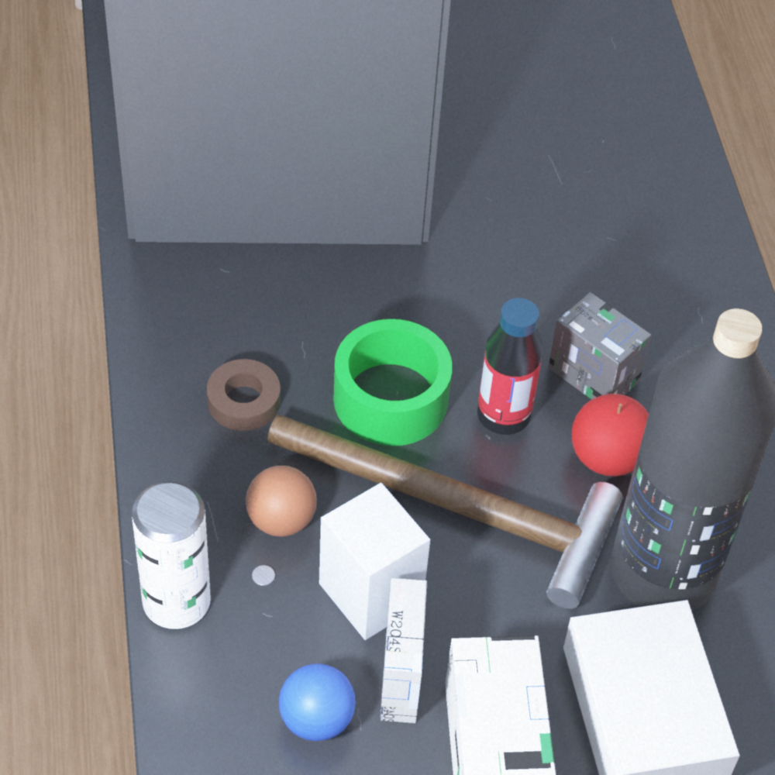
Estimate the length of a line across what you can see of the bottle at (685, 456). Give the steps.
Actual size ≈ 8.6 cm
Endpoints: (640, 444), (755, 475)
Apparent size = √((755 - 640)² + (475 - 444)²) = 119 px
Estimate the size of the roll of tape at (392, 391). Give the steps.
Actual size ≈ 10.9 cm
Endpoints: (392, 319), (392, 445)
Apparent size = 445 - 319 = 126 px
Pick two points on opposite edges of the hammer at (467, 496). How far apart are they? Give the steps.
Actual size ≈ 28.9 cm
Endpoints: (276, 417), (599, 551)
Apparent size = √((599 - 276)² + (551 - 417)²) = 350 px
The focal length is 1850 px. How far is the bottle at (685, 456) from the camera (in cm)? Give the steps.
Depth = focal length · actual size / apparent size = 1850 · 8.6 / 119 = 133.7 cm
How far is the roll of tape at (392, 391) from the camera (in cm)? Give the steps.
Depth = focal length · actual size / apparent size = 1850 · 10.9 / 126 = 160.0 cm
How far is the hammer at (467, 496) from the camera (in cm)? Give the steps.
Depth = focal length · actual size / apparent size = 1850 · 28.9 / 350 = 152.8 cm
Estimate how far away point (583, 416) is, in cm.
151.8
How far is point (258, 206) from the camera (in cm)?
164.7
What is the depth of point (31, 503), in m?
2.591
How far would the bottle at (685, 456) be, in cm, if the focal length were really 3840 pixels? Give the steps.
Depth = focal length · actual size / apparent size = 3840 · 8.6 / 119 = 277.5 cm
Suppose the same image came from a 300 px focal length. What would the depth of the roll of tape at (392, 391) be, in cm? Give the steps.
Depth = focal length · actual size / apparent size = 300 · 10.9 / 126 = 26.0 cm
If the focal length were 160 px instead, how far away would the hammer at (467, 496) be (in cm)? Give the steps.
Depth = focal length · actual size / apparent size = 160 · 28.9 / 350 = 13.2 cm
